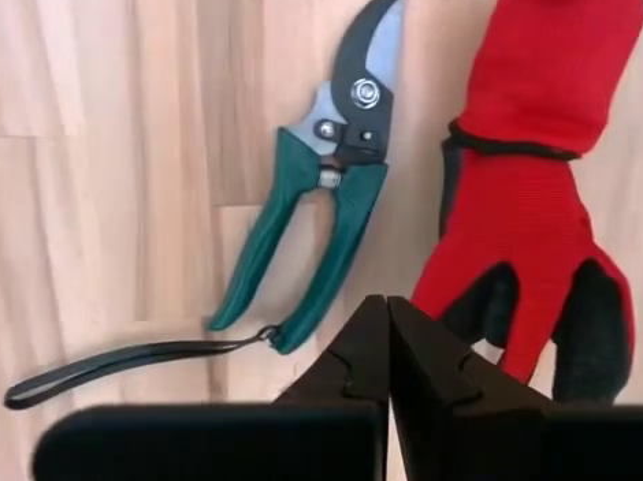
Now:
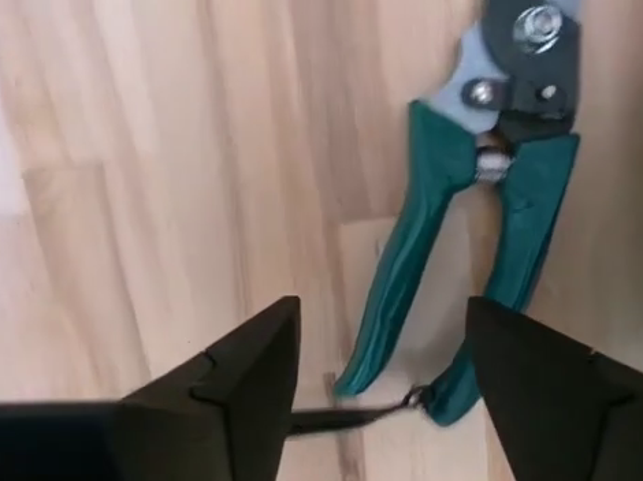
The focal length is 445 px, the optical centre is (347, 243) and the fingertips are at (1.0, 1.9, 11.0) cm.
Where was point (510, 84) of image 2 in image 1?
[345, 126]
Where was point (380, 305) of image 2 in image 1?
[245, 266]
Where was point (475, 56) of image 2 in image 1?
[324, 104]
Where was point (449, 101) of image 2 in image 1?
[305, 131]
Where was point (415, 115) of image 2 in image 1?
[281, 137]
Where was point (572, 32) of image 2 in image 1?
[387, 98]
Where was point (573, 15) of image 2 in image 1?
[390, 88]
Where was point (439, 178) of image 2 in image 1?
[294, 182]
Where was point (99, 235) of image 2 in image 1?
[24, 195]
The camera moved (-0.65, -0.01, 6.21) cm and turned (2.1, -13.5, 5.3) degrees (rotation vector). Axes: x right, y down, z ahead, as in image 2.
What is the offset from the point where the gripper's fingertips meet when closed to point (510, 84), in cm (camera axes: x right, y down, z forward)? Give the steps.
Match in image 1: (345, 126)
Lens distortion: small
Corrected for the turn = (345, 126) rotated by (-2.1, 13.5, -5.3) degrees = (441, 136)
Parallax in x = 441 − 510 = -69 px
Pixels from centre = 441 − 347 = 94 px
Depth = (focal length × move right − pixels from centre × move ahead) ÷ parallax = (445 × (-0.65) − 94 × 6.21) ÷ (-69) = (-289.25 − 583.74) ÷ (-69) = -872.99 ÷ (-69) = 12.7 cm
Right of the camera = (x − centre x) × depth ÷ focal length = (510 − 347) × 12.7 ÷ 445 = 4.7 cm
Down from the camera = (y − centre y) × depth ÷ focal length = (84 − 243) × 12.7 ÷ 445 = -4.5 cm
From the fingertips = (right, down, depth) − fingertips = (4.7, -4.5, 12.7) − (1.0, 1.9, 11.0) = (3.7, -6.4, 1.7) cm
Between the fingers? no
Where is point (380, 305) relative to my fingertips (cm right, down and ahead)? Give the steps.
Match in image 1: (245, 266)
Lens distortion: small
Corrected for the turn = (245, 266) rotated by (-2.1, 13.5, -5.3) degrees = (355, 286)
Parallax in x = 355 − 380 = -25 px
Pixels from centre = 355 − 347 = 8 px
Depth = (focal length × move right − pixels from centre × move ahead) ÷ parallax = (445 × (-0.65) − 8 × 6.21) ÷ (-25) = (-289.25 − 49.68) ÷ (-25) = -338.93 ÷ (-25) = 13.6 cm
Right of the camera = (x − centre x) × depth ÷ focal length = (380 − 347) × 13.6 ÷ 445 = 1.0 cm
Down from the camera = (y − centre y) × depth ÷ focal length = (305 − 243) × 13.6 ÷ 445 = 1.9 cm
From the fingertips = (right, down, depth) − fingertips = (1.0, 1.9, 13.6) − (1.0, 1.9, 11.0) = (0.0, 0.0, 2.6) cm
Between the fingers? no
